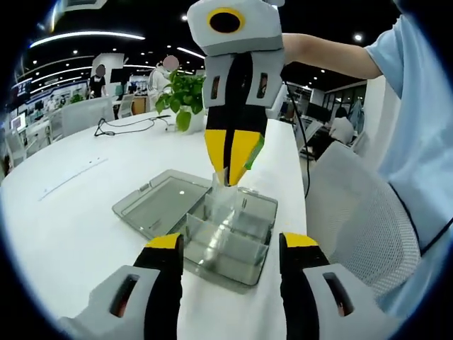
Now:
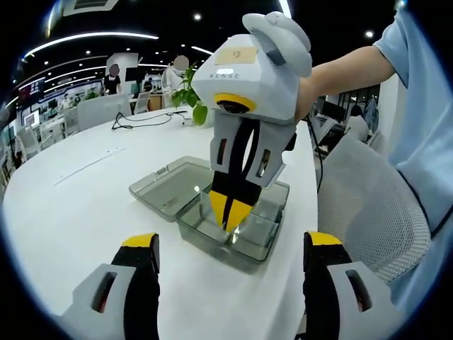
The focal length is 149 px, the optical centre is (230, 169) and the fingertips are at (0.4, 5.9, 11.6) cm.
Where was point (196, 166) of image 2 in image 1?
[179, 181]
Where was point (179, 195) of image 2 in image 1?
[162, 217]
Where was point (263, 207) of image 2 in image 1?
[251, 222]
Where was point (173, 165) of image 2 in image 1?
[157, 180]
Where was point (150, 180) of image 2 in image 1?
[133, 198]
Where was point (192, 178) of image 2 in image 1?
[176, 196]
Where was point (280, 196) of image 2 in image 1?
[268, 212]
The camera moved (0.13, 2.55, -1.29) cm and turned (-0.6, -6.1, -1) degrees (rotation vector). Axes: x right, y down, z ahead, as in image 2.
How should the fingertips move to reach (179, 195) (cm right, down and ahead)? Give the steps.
In image 1: (162, 217)
Lens distortion: too large to triangulate
Depth ≈ 22.2 cm
Right of the camera ≈ -8.0 cm
Down from the camera ≈ 4.2 cm
Offset = (right, down, depth) − fingertips = (-8.0, 4.2, 22.2) − (0.4, 5.9, 11.6) = (-8.4, -1.7, 10.6) cm
Would closing now pinch that exact spot? no
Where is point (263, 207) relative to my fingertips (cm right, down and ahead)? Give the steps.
In image 1: (251, 222)
Lens distortion: too large to triangulate
Depth ≈ 25.9 cm
Right of the camera ≈ 6.0 cm
Down from the camera ≈ 6.9 cm
Offset = (right, down, depth) − fingertips = (6.0, 6.9, 25.9) − (0.4, 5.9, 11.6) = (5.6, 1.0, 14.3) cm
Would closing now pinch that exact spot? no
